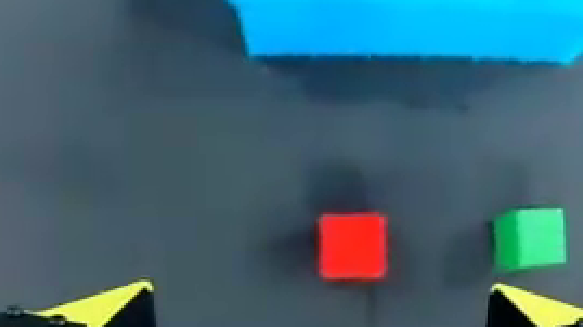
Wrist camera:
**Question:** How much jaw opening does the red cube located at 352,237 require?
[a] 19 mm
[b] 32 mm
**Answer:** b

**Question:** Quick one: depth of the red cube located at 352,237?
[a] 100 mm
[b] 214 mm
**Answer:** b

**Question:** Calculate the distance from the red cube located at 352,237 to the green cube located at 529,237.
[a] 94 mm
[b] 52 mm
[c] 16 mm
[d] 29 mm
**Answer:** a

